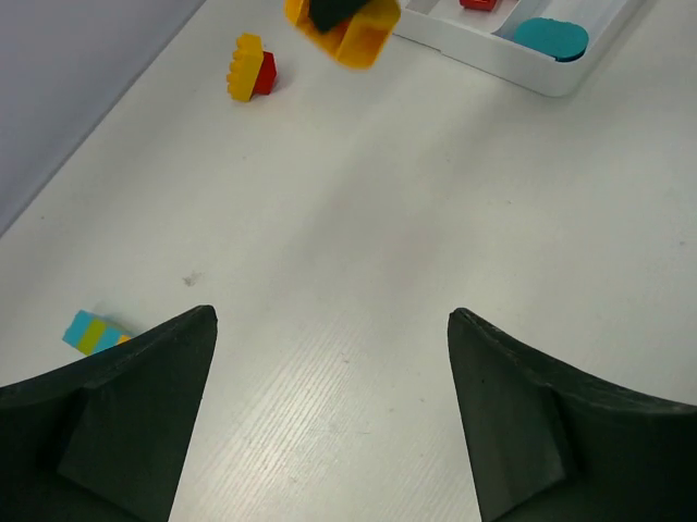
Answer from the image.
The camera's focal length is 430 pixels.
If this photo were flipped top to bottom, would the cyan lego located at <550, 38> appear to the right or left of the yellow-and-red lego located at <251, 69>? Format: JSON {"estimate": "right"}
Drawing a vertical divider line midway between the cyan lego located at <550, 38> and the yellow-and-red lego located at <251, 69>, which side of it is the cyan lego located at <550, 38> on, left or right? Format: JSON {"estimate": "right"}
